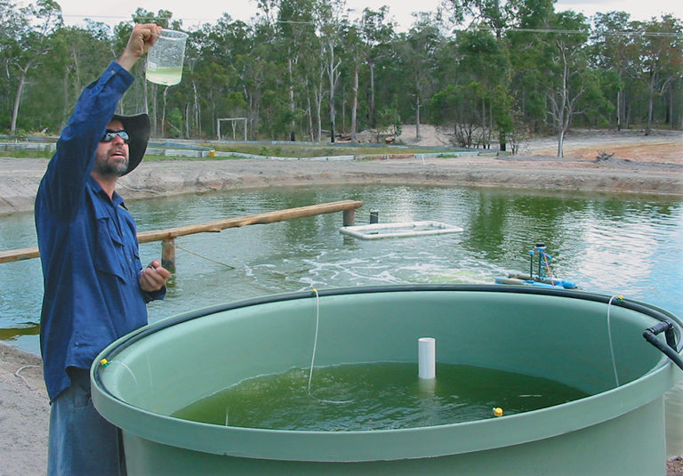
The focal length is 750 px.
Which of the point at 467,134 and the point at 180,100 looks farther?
the point at 180,100

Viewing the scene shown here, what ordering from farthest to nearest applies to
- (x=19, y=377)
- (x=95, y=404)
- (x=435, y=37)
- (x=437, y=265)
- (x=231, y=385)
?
(x=435, y=37) → (x=437, y=265) → (x=19, y=377) → (x=231, y=385) → (x=95, y=404)

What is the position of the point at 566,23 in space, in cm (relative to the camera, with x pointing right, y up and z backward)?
(1159, 1107, -3875)

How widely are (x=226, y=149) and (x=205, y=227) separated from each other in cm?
2881

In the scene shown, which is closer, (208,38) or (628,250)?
(628,250)

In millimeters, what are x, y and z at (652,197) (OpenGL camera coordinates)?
(7856, 1012, -18969)

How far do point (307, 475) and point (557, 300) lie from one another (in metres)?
1.59

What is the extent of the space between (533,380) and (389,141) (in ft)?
143

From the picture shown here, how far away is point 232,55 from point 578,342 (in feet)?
192

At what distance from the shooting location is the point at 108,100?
2.21 m

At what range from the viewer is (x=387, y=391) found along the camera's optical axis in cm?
327

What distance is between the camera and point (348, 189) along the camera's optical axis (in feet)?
72.4

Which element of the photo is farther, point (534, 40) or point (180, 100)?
point (180, 100)

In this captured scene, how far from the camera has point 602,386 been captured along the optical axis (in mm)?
3006

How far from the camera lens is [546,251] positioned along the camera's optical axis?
1122 cm

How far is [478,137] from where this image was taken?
1618 inches

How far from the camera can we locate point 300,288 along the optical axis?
355 inches

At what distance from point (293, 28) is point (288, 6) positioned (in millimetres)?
1588

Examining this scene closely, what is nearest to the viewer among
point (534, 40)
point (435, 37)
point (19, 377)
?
point (19, 377)

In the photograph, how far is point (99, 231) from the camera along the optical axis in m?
2.39

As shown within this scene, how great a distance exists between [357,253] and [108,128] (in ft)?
28.7

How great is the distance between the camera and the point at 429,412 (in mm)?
3176

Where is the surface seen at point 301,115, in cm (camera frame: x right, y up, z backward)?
(-266, 825, -5047)
